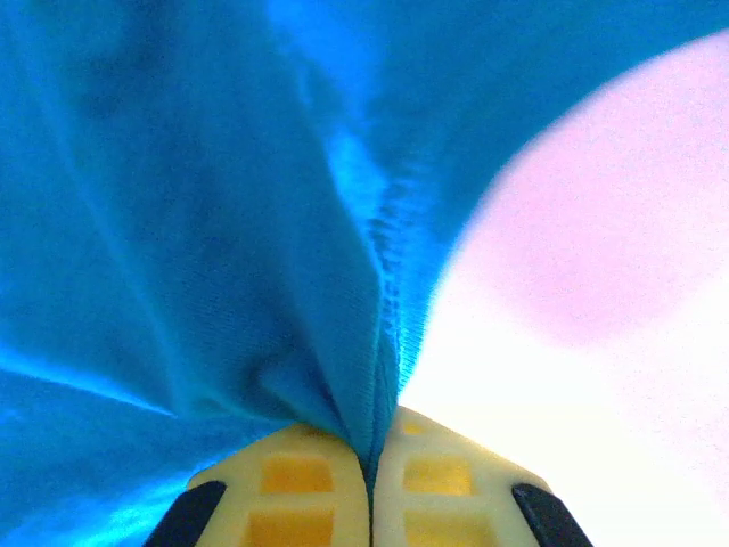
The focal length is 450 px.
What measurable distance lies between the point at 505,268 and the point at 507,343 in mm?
19

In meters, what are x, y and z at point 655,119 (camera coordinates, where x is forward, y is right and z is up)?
(0.090, 0.060, 0.031)

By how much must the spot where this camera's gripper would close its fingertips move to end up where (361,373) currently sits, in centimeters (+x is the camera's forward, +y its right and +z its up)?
(-0.6, -0.1, 1.4)

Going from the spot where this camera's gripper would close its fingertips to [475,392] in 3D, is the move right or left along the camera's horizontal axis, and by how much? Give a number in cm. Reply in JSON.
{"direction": "right", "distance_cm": 2.6}

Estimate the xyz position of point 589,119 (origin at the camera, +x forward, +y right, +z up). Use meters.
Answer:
(0.090, 0.046, 0.031)

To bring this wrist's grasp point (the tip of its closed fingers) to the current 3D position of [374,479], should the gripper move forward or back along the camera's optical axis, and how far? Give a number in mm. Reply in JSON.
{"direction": "back", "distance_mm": 28}

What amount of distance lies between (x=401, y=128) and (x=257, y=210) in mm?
34

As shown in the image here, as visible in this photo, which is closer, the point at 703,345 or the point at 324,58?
the point at 324,58

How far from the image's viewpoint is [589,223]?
9.6 centimetres

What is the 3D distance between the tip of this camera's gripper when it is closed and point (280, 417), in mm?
20

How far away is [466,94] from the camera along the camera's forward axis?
9.0 cm

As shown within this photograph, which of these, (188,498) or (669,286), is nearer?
(188,498)

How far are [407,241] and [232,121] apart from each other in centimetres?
4.3

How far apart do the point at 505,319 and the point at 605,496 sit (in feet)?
0.207

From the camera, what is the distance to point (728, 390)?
11.2cm

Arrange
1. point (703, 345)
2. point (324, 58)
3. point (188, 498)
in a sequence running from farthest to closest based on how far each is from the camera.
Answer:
point (703, 345) > point (324, 58) > point (188, 498)

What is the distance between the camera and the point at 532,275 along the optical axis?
0.326 feet

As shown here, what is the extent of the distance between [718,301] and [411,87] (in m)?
0.087

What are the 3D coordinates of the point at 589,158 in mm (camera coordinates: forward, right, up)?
(92, 47, 24)

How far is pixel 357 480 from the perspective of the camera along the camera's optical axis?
65 mm

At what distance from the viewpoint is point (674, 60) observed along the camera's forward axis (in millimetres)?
87

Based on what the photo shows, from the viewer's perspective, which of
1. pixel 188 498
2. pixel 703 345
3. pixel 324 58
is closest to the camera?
pixel 188 498

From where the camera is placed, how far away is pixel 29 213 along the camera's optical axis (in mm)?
91

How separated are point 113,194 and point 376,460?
2.85 inches

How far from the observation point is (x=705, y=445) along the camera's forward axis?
0.117 m

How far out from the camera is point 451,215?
0.097 meters
